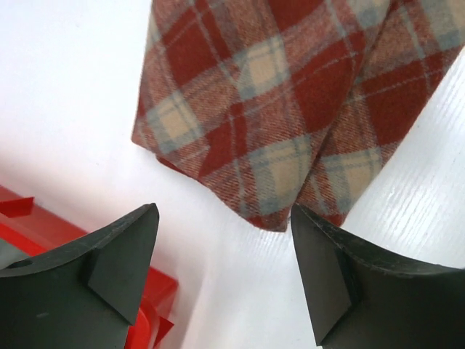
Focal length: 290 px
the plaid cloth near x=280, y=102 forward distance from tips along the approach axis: 8.8 cm
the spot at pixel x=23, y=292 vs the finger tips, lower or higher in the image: Lower
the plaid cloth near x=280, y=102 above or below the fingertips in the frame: Above
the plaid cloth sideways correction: Right by 4.2 cm
